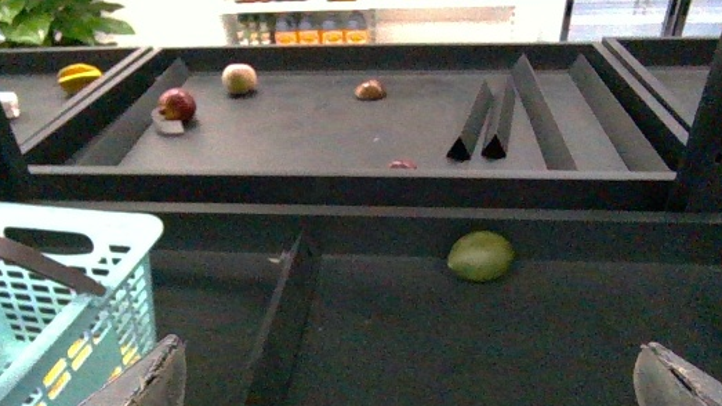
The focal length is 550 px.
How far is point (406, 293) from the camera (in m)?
0.750
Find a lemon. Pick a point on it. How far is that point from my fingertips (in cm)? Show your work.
Where the fingertips would meet: at (408, 360), depth ≈ 10.0 cm
Lemon: at (482, 254), depth ≈ 75.0 cm
Ahead = object depth - fingertip depth = 75.0 - 10.0 = 65.0 cm
Right of the fingertips ≈ 15.2 cm
Down from the fingertips ≈ 0.1 cm
Straight-line distance = √(ahead² + right² + down²) = √(65.0² + 15.2² + 0.1²) = 66.8 cm
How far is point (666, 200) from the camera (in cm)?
79.7
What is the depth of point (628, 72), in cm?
115.8
